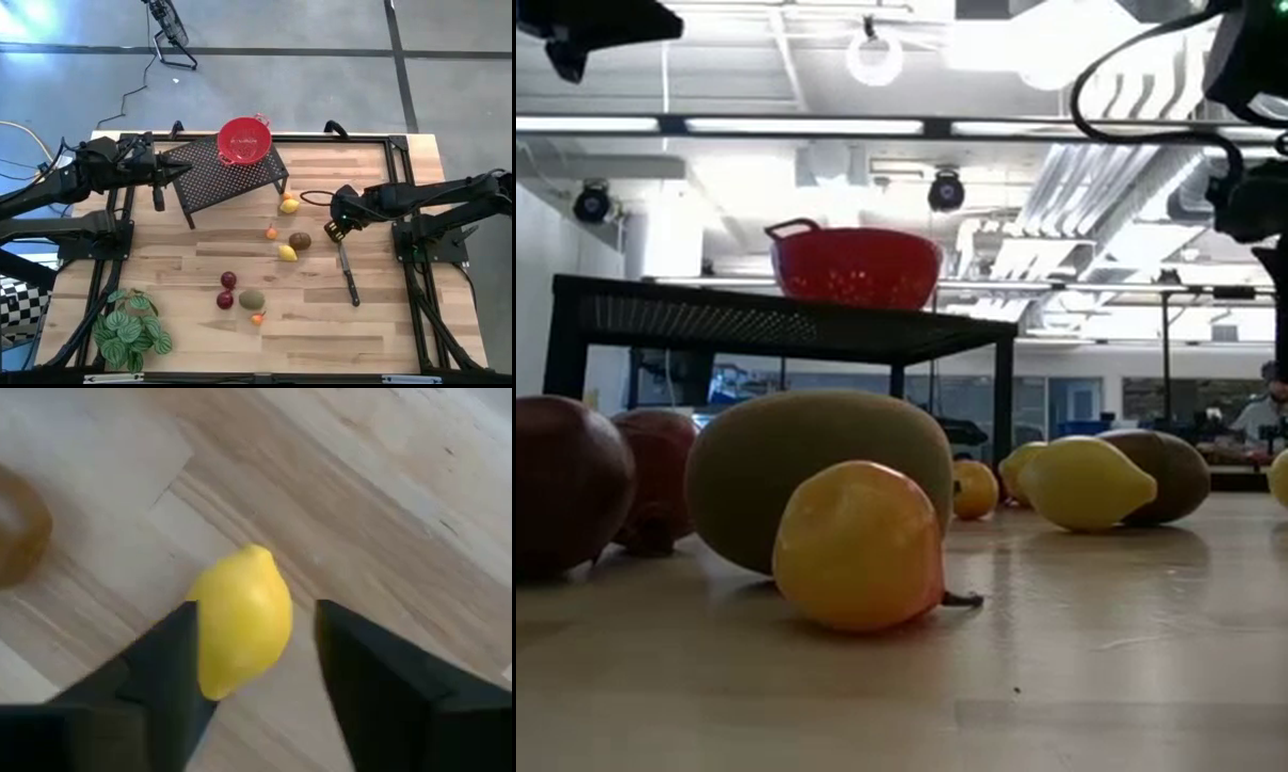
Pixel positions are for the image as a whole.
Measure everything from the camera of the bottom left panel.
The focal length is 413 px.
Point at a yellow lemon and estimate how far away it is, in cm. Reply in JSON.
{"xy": [242, 620], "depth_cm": 14.9}
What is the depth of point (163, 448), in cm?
18.9
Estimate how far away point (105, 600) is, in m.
0.191
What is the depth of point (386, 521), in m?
0.183
